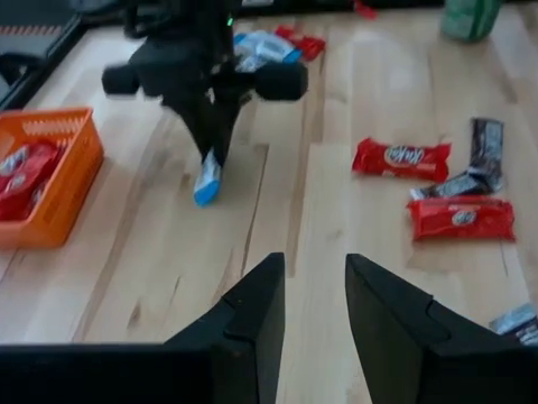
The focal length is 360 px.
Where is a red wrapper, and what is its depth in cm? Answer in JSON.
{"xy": [381, 158], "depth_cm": 34.3}
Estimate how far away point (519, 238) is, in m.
0.30
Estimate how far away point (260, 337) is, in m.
0.06
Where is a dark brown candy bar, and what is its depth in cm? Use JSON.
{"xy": [488, 128], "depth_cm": 36.2}
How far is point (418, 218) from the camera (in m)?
0.30
